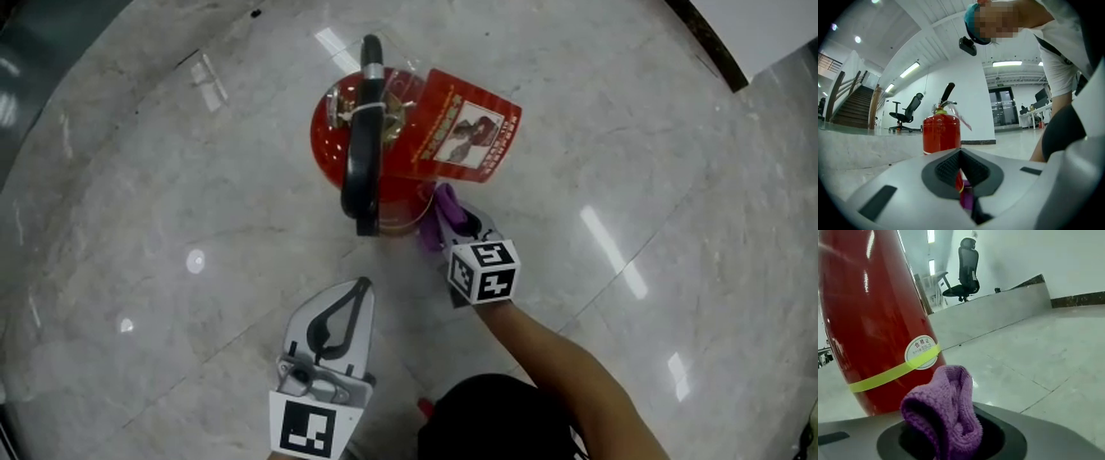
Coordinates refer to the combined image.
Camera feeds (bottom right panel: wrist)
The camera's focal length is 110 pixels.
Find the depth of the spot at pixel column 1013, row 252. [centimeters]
about 110.3 cm
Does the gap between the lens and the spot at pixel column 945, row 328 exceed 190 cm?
no
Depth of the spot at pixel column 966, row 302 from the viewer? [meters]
about 0.815 m
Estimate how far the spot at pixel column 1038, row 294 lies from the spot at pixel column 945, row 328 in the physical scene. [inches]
about 36.3 in
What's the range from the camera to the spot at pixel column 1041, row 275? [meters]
about 0.937 m
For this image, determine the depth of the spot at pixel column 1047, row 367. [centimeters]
about 23.8 cm
